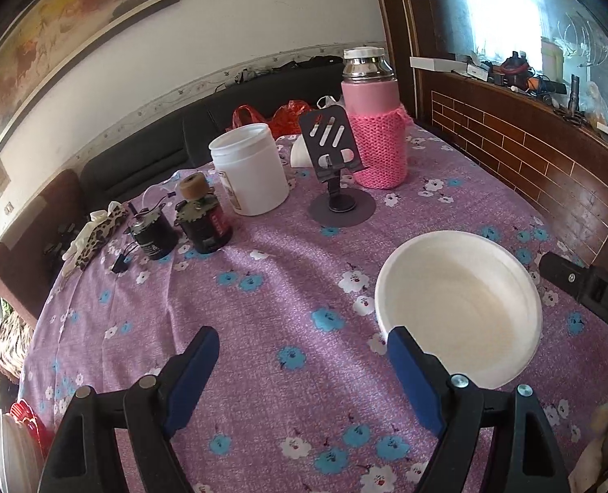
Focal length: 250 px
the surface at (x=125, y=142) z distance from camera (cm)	115
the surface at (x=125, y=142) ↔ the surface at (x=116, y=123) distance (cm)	23
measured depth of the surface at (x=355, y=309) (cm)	20
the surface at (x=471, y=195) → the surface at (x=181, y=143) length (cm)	137
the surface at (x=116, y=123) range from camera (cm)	115
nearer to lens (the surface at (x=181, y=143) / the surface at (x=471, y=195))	surface at (x=471, y=195)
